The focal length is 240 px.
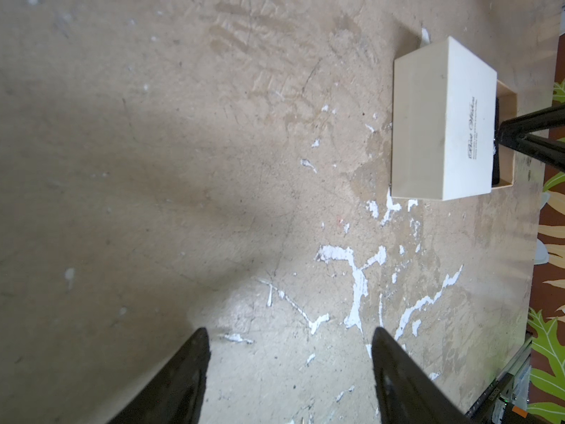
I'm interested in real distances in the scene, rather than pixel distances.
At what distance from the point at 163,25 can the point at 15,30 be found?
40 millimetres

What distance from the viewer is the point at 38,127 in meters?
0.073

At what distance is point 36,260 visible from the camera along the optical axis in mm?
76

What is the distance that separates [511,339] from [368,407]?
17.69 inches

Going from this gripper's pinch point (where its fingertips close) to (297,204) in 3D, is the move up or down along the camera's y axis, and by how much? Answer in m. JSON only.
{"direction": "up", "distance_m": 0.053}

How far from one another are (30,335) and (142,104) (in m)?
0.077

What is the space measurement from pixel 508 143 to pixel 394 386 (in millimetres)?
252

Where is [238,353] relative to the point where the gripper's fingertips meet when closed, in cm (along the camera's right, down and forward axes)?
(-2.6, 1.4, 2.0)

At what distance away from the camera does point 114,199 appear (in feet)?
0.277

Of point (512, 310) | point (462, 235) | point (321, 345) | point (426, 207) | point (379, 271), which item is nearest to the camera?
point (321, 345)

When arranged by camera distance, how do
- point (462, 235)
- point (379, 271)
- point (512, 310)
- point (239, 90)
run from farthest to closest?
point (512, 310) > point (462, 235) > point (379, 271) > point (239, 90)

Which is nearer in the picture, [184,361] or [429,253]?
[184,361]

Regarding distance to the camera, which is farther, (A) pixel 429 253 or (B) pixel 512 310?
(B) pixel 512 310

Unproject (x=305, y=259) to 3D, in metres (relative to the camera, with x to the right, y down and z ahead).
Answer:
(0.013, 0.025, 0.133)

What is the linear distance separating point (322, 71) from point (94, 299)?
14.0 centimetres

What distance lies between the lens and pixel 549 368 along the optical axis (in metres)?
0.514

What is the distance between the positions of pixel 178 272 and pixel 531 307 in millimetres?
804

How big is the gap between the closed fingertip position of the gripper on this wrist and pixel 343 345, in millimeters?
79

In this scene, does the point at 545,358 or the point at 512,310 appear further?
the point at 545,358

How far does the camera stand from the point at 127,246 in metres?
0.088

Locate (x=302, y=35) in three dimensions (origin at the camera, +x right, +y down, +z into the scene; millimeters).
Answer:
(11, -85, 120)

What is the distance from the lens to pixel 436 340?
0.788 feet

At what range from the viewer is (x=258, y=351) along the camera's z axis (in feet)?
0.399

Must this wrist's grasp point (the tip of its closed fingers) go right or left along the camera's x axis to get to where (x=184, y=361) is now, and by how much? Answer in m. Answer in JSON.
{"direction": "left", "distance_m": 0.036}

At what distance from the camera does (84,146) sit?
3.12 inches

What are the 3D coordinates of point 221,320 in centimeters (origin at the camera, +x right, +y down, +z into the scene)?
(-2.7, 4.6, 11.0)

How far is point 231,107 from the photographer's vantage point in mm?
104
